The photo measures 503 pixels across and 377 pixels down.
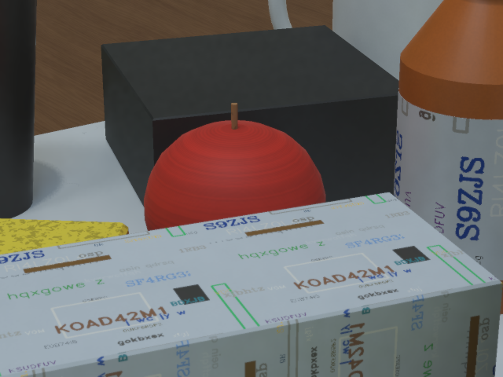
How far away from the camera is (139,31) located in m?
3.850

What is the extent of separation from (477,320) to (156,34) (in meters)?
3.519

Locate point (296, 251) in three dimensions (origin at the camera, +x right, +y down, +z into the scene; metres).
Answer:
(0.013, 0.019, 0.369)

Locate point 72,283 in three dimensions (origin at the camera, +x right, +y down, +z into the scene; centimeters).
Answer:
(-5.0, 2.7, 35.0)

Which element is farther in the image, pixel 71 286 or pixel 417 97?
pixel 417 97

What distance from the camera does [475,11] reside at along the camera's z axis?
0.459m

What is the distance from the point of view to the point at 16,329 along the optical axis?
0.326m

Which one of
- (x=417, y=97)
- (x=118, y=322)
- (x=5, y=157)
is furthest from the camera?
(x=5, y=157)

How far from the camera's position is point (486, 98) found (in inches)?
17.88

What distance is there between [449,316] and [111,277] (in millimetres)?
95

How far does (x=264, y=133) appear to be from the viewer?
489 mm

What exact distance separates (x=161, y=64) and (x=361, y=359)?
301 mm

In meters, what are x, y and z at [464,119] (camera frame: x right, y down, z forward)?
(0.078, -0.025, 0.459)

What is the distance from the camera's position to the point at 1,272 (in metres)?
0.356

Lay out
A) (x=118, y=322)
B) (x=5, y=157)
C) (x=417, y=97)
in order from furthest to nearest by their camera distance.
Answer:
(x=5, y=157)
(x=417, y=97)
(x=118, y=322)

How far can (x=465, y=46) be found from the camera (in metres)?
0.457

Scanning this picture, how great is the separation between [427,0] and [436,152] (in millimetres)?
215

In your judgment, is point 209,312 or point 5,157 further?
point 5,157

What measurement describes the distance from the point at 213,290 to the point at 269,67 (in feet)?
0.907

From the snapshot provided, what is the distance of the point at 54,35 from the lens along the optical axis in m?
3.812

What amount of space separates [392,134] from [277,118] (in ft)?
0.188

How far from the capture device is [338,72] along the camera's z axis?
60.1 cm

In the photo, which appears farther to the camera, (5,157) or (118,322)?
(5,157)
